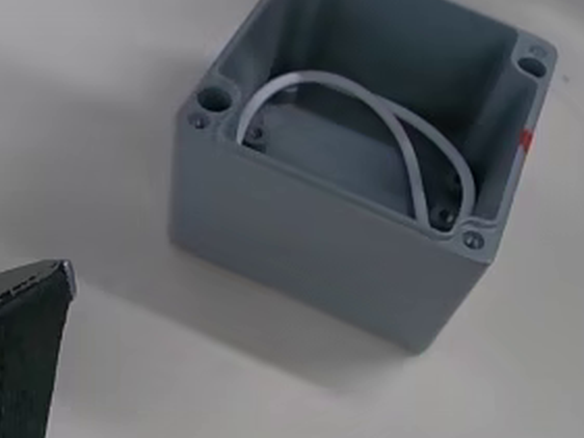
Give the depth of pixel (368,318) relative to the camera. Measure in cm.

19.4 centimetres.

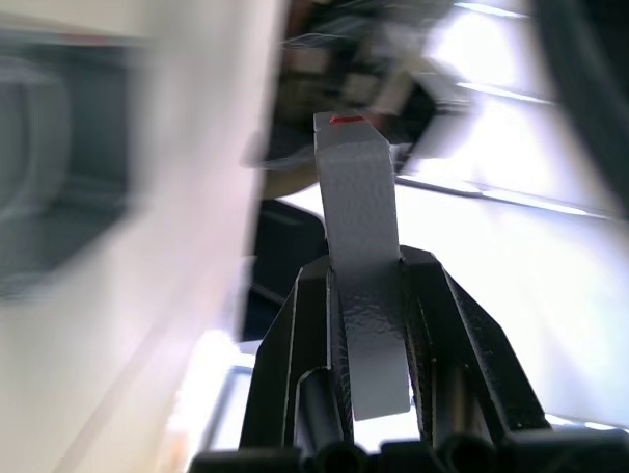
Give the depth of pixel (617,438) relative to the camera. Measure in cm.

4.9 centimetres.

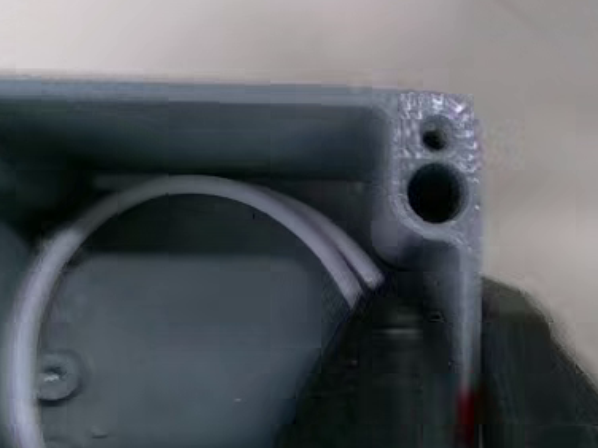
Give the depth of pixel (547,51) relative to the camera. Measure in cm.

12.4 centimetres.

